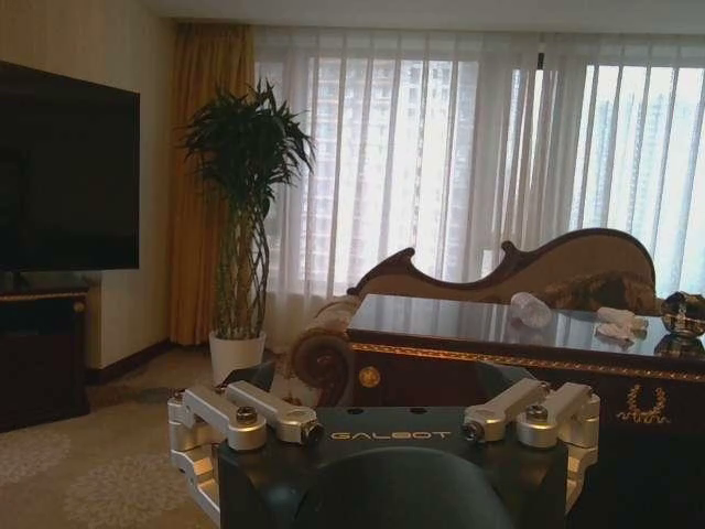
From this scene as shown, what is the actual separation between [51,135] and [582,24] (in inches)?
116.63

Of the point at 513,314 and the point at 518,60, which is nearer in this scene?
the point at 513,314

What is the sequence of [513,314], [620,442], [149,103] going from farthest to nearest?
[149,103] → [513,314] → [620,442]

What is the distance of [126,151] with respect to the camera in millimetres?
2256

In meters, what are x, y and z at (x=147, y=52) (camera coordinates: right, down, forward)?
(-1.279, -1.346, 2.659)

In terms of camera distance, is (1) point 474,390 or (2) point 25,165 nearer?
(1) point 474,390

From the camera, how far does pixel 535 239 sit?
300.8 cm

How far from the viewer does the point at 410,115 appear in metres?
3.00

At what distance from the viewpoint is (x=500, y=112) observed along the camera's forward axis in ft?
9.67

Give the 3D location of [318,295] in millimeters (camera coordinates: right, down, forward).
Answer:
(-257, 191, 3195)

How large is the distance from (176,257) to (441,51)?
232.3 centimetres

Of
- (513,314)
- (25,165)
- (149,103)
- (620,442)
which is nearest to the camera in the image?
(620,442)

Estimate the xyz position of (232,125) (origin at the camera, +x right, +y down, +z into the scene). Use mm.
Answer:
(-632, -757, 2260)

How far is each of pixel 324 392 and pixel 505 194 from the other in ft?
6.61

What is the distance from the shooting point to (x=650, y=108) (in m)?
2.86

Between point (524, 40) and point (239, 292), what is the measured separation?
249.4 cm

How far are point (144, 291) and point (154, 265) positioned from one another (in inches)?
7.87

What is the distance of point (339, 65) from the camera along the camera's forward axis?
118.52 inches

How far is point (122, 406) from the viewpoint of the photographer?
7.476 feet

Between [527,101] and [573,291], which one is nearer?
[573,291]

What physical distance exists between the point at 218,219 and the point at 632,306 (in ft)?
8.28

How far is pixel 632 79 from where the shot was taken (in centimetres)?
286.3

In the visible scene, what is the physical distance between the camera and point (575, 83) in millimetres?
2903
